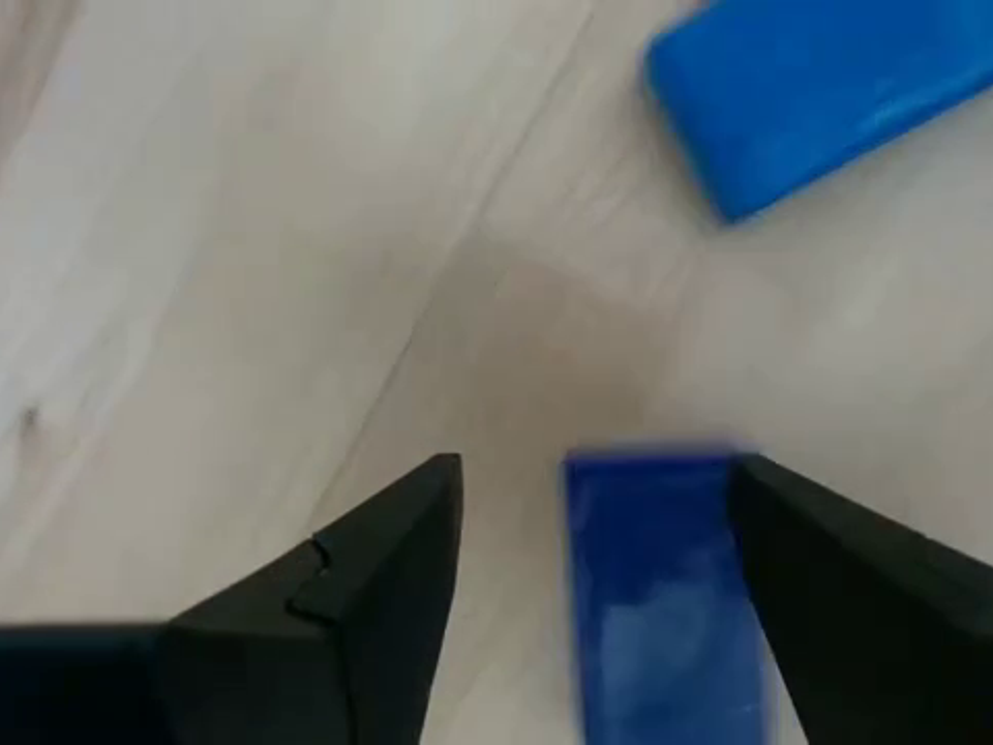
**Question:** Leave the leftmost of the two items and take the other. Which one gets taken, the brighter blue block at (855,83) or the small navy block at (658,590)?
**Answer:** the brighter blue block

**Question:** A crop window starts centred on the image; to bring it closer to the small navy block at (658,590), should it slide right or left?
**Answer:** right

